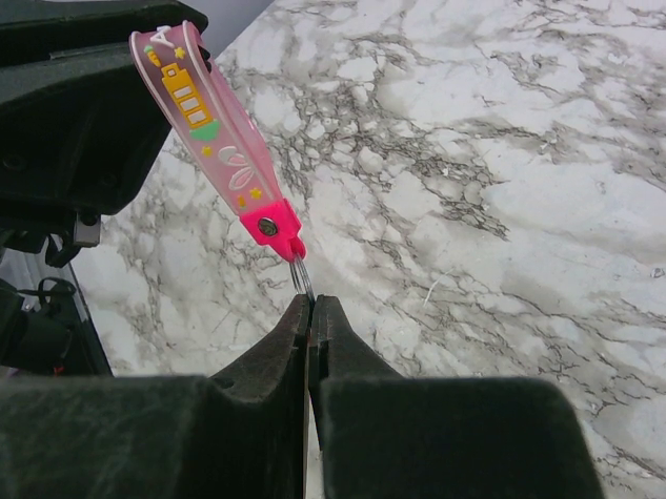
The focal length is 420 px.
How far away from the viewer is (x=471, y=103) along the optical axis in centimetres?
41.5

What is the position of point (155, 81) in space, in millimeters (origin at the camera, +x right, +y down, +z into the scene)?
(-50, -47, 115)

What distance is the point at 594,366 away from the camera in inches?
10.92

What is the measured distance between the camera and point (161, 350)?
1.453ft

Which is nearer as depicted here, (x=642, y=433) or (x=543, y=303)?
(x=642, y=433)

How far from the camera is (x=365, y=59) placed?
1.671ft

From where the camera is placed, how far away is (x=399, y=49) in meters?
0.492

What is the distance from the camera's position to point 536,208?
341mm

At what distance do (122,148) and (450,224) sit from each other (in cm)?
28.2

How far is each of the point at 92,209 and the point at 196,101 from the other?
79mm

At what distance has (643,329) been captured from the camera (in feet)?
0.902

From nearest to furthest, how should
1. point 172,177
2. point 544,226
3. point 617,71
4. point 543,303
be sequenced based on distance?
point 543,303 → point 544,226 → point 617,71 → point 172,177

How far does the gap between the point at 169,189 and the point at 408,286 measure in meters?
0.368

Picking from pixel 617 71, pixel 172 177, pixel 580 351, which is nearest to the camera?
pixel 580 351

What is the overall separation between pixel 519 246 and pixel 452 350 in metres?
0.100

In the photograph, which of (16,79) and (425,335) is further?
(425,335)

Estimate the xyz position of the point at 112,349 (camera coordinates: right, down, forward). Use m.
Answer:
(-0.255, 0.115, 0.474)

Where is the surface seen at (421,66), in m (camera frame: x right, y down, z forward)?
(0.100, -0.206, 0.465)

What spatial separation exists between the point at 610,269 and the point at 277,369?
30.5cm

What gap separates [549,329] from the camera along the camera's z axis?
29.9 centimetres

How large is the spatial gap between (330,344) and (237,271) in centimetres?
36.6

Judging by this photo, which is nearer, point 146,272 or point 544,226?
point 544,226

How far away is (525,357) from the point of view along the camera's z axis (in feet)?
0.974
